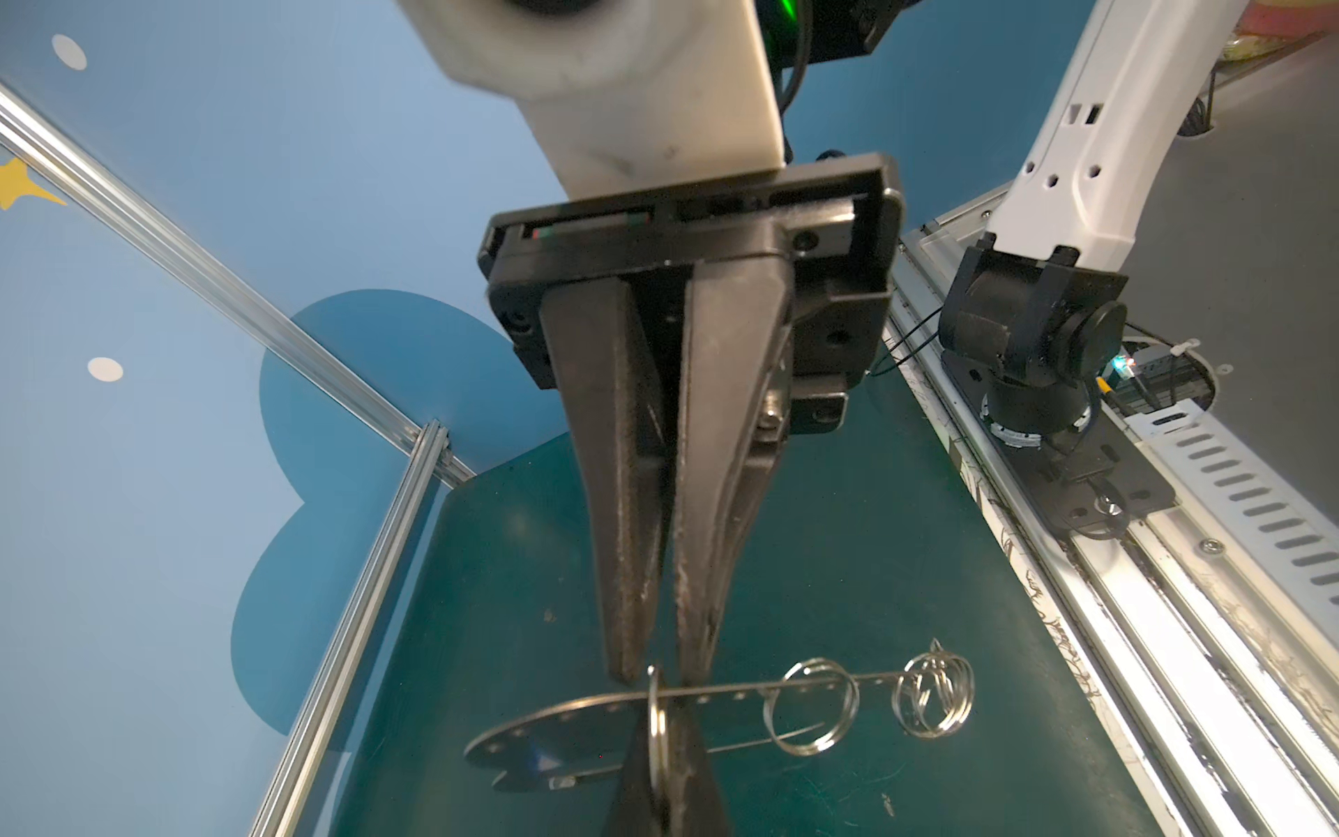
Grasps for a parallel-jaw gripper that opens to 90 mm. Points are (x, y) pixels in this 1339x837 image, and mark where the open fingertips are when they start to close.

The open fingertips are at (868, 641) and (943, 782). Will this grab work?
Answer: Yes

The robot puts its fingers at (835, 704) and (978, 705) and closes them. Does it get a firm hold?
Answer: No

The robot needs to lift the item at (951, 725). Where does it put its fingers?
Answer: [[896, 650], [958, 756]]

